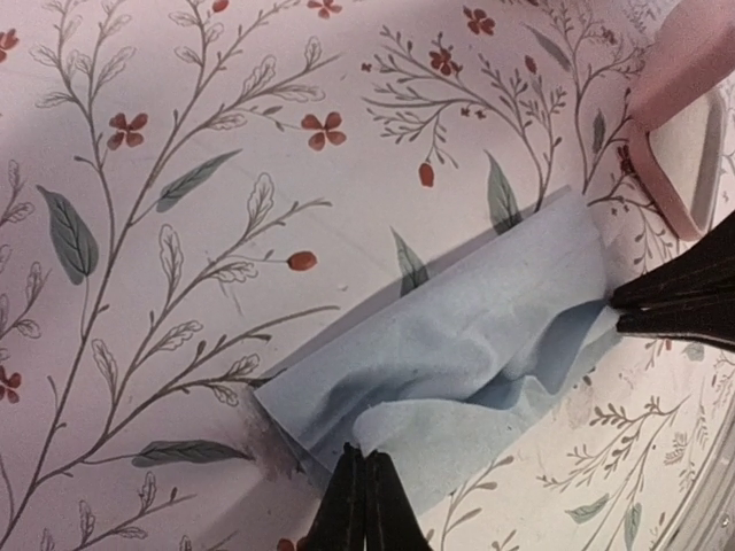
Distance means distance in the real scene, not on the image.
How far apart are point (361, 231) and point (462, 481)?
8.8 centimetres

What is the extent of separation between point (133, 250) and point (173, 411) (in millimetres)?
46

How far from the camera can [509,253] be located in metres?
0.122

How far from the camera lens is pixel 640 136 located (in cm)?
14.7

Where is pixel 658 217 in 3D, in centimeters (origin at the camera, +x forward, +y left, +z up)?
(16.0, -15.0, 2.7)

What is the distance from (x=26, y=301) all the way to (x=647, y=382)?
9.55 inches

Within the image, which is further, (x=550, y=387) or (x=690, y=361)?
(x=690, y=361)

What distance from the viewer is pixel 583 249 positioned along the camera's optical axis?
5.23 inches

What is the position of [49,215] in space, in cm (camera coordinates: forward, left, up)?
(9.1, 9.4, 1.6)

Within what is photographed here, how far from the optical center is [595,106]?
15.6cm

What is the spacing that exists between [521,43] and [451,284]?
0.397 ft

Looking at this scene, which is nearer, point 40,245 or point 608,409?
point 40,245

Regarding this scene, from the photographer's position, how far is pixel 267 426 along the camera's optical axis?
10.2 cm

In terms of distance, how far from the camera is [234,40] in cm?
11.2

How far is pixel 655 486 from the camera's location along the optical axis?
14.2 cm

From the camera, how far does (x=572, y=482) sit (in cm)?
12.7
